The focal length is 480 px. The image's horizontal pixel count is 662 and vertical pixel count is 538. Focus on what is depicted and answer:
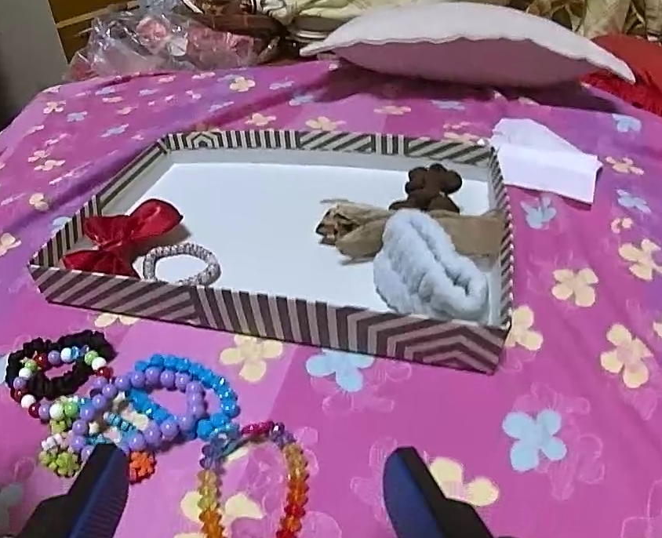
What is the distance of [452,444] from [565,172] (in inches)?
11.66

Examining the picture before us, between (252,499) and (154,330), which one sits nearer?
(252,499)

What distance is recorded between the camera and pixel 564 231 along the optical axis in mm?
348

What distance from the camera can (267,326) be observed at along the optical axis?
278mm

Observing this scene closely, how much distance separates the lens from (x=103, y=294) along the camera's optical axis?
300 millimetres

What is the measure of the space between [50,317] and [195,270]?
0.118 meters

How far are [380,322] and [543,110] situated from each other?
454 mm

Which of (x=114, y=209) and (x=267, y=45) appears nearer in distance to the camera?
(x=114, y=209)

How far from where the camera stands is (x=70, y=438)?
0.712 feet

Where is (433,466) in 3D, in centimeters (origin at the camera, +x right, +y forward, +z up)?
(5.2, 21.6, -9.3)

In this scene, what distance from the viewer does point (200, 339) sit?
29.0cm

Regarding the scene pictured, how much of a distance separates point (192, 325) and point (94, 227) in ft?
0.464

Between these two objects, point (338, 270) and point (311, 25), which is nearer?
point (338, 270)

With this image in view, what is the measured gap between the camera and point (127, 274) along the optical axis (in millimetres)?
327

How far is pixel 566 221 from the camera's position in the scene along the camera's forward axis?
361 mm

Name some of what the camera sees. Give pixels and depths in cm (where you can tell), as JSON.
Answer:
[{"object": "light blue scrunchie", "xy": [430, 270], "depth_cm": 26.2}, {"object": "folded paper", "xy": [547, 160], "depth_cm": 42.3}, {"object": "pale pillow", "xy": [461, 43], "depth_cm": 53.6}, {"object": "silver bracelet", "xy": [183, 264]}, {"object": "black scrunchie", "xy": [58, 368], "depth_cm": 27.5}, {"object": "red bow", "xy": [128, 234], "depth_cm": 35.7}]

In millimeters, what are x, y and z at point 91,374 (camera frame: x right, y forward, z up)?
(-148, 267, -64)

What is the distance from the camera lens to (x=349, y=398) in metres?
0.252
